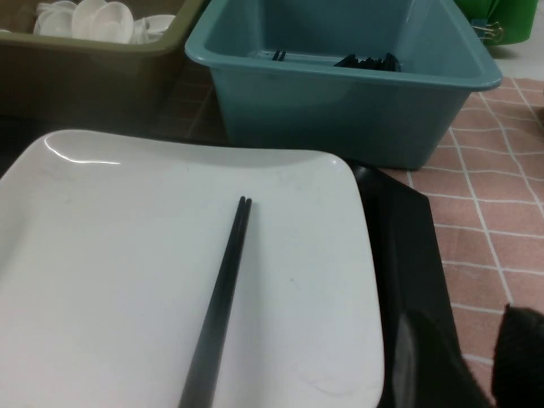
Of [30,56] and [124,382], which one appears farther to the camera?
[30,56]

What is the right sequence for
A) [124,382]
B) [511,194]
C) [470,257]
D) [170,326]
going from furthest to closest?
1. [511,194]
2. [470,257]
3. [170,326]
4. [124,382]

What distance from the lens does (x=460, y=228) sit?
379 millimetres

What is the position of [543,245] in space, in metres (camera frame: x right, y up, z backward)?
(0.196, -0.030, -0.368)

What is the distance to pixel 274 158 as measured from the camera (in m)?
0.400

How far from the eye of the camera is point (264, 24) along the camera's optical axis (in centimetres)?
60.7

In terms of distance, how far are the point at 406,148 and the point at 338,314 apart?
16.8 cm

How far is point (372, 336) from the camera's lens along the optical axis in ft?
0.902

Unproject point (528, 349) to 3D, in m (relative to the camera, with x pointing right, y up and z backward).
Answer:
(0.047, -0.027, -0.094)

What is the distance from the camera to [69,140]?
389mm

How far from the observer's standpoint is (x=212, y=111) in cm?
49.6

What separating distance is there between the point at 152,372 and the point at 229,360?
3.9 cm

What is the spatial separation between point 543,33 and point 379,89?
53.6 centimetres

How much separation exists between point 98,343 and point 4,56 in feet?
0.771

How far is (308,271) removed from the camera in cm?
32.3

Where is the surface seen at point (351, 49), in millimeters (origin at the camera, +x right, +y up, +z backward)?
(94, 185, -616)

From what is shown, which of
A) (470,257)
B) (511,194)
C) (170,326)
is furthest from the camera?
(511,194)

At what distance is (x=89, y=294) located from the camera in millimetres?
298

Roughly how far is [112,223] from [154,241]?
3.5cm

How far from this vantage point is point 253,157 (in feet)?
1.315

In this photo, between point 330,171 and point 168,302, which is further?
point 330,171

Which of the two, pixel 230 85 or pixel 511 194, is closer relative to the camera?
pixel 230 85

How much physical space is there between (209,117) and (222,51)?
6.5 cm
